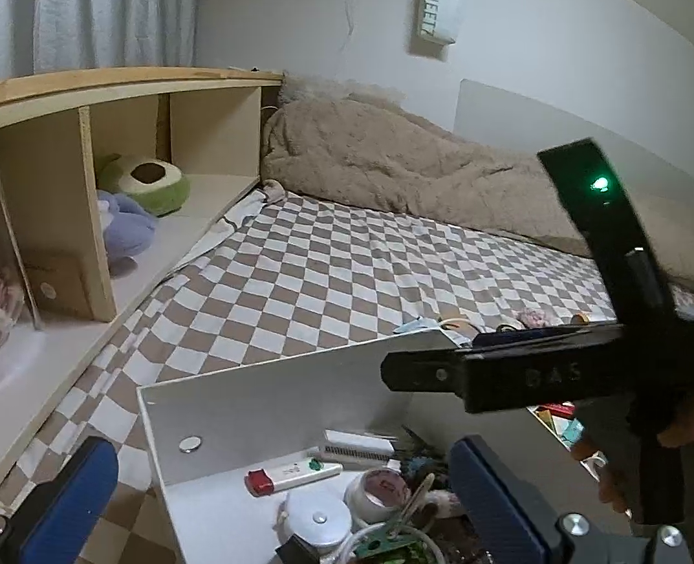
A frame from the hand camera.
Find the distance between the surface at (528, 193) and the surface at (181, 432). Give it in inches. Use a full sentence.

The surface at (528, 193) and the surface at (181, 432) are 43.5 inches apart.

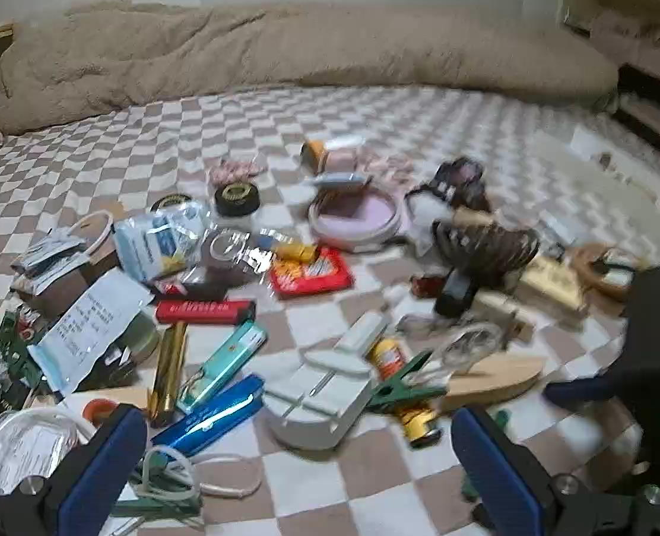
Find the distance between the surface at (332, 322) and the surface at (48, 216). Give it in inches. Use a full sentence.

The surface at (332, 322) and the surface at (48, 216) are 14.7 inches apart.

